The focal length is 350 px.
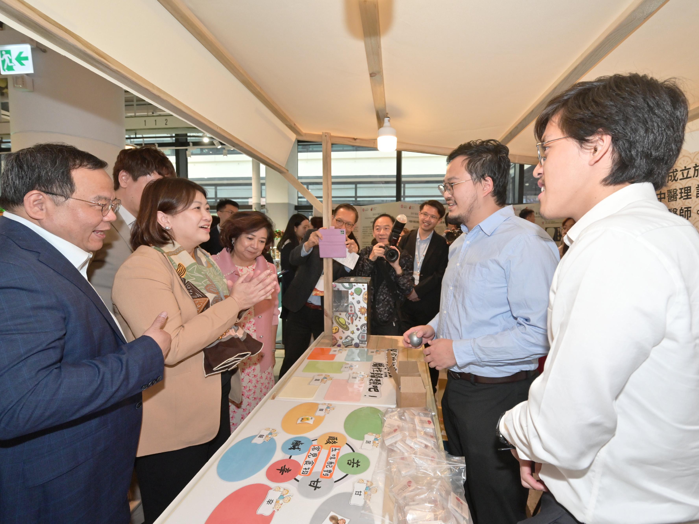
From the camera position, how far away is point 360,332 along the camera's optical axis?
2.42 metres

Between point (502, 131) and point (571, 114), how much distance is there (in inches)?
96.1

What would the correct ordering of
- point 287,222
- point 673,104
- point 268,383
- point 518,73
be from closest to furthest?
point 673,104, point 518,73, point 268,383, point 287,222

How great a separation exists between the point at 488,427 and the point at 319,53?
6.74 ft

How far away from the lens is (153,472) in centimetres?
138

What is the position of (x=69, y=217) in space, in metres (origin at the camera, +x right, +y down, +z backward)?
(-0.88, -0.14, -1.13)

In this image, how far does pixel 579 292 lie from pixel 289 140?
9.40 ft

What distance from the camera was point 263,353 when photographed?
235cm

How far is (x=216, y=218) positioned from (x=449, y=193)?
3014 millimetres

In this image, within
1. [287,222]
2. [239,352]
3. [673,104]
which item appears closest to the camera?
[673,104]

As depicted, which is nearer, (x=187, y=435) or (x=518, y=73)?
(x=187, y=435)

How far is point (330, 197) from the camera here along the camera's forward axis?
2.78 metres

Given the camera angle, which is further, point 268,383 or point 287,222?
point 287,222

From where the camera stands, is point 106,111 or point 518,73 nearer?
point 518,73

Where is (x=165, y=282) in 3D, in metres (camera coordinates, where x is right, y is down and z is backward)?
(-0.71, 0.08, -1.37)

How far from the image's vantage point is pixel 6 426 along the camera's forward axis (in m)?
0.87

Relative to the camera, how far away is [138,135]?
772cm

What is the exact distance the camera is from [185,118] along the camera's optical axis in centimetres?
175

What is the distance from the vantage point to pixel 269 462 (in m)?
1.19

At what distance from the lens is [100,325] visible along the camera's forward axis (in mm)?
1140

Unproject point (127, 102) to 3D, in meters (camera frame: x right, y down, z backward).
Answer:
(-4.11, -2.95, -6.62)

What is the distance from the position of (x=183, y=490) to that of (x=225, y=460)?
162mm

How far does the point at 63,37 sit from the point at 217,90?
3.11 feet
